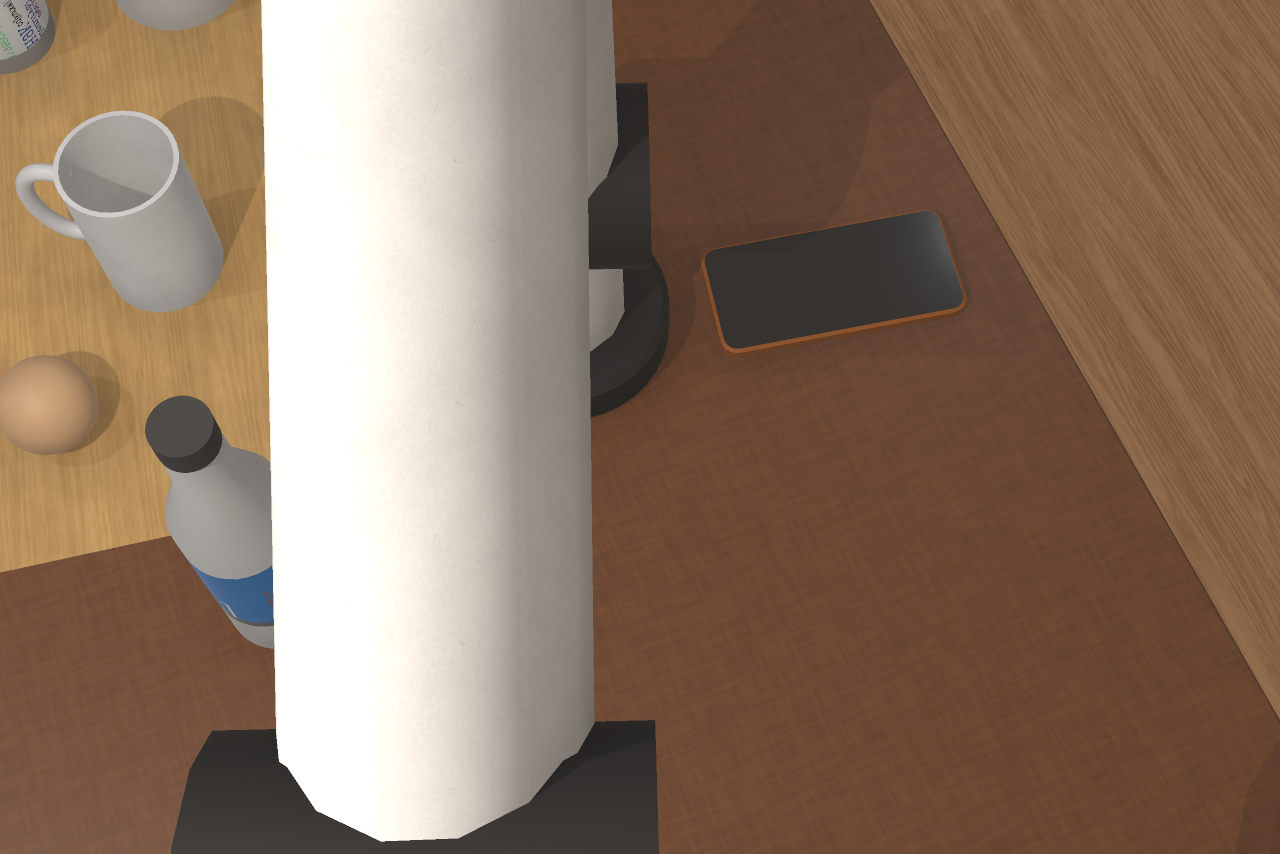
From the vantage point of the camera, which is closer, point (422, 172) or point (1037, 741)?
point (422, 172)

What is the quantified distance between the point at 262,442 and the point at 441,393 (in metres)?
0.683

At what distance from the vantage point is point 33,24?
3.652 ft

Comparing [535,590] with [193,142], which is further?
[193,142]

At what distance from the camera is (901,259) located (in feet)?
3.478

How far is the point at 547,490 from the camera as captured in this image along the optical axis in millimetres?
379

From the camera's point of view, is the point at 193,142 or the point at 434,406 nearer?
the point at 434,406

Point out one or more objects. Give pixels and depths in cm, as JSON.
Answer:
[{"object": "bottle", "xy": [218, 511], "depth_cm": 82.1}, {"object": "phone", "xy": [832, 282], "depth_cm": 105.4}]

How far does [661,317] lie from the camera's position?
1.015 metres

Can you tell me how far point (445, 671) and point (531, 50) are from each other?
132mm

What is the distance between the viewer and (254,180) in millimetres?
1097

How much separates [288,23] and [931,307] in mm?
718

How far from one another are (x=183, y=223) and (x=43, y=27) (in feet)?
0.734

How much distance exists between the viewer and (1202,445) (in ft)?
6.583

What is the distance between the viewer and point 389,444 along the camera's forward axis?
36.5 centimetres

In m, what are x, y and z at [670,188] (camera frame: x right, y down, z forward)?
(0.019, -0.148, 1.092)

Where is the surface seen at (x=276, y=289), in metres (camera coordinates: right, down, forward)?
(-0.078, -0.030, 0.380)

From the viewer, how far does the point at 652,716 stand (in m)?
0.954
